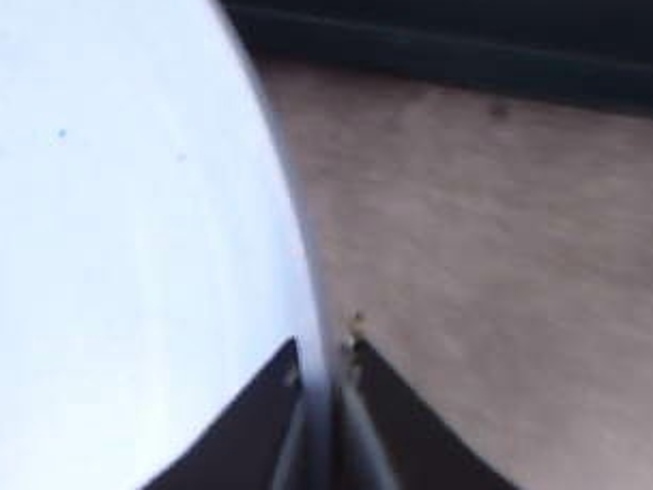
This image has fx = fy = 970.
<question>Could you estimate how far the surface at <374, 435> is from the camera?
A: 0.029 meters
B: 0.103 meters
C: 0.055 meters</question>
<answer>B</answer>
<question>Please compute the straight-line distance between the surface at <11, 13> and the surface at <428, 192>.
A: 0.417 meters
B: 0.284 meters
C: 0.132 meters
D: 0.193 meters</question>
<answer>C</answer>
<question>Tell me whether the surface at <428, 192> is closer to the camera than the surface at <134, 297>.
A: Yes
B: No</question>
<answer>B</answer>
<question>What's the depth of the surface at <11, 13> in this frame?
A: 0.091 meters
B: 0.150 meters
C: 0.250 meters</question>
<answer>B</answer>
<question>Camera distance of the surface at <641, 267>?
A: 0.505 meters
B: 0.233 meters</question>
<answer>B</answer>
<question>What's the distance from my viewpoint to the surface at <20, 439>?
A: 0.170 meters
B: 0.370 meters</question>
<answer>A</answer>
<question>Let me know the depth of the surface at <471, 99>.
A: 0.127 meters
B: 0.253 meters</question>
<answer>B</answer>
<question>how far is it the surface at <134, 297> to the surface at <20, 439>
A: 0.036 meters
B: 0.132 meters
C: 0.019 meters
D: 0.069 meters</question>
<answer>A</answer>
